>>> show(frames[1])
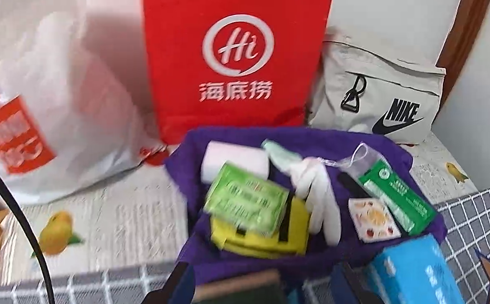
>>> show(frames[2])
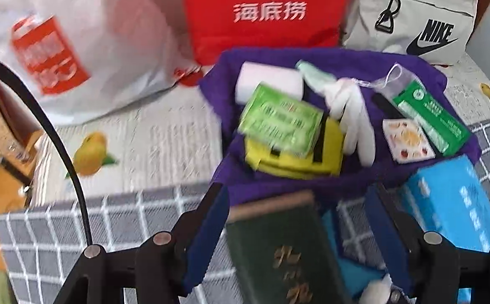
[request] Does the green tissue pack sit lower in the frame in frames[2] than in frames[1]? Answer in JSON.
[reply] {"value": "no"}
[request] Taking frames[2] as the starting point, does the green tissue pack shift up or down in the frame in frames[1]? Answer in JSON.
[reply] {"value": "down"}
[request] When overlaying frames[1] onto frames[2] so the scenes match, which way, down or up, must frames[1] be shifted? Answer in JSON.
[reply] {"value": "up"}
